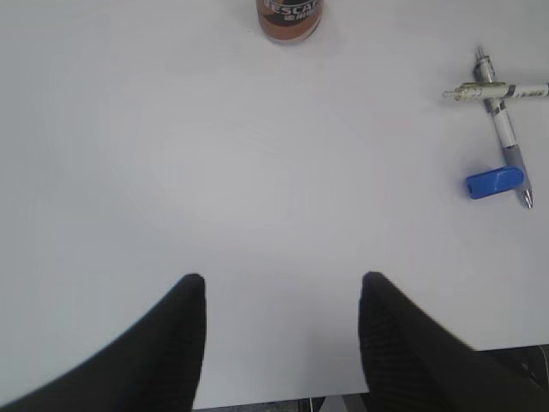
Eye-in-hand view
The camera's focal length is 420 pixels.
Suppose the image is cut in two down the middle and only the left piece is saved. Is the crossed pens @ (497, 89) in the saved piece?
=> No.
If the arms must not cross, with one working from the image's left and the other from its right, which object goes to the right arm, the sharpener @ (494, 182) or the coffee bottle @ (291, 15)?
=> The sharpener.
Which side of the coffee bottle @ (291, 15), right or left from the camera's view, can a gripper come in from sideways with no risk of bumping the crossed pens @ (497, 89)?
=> Left.
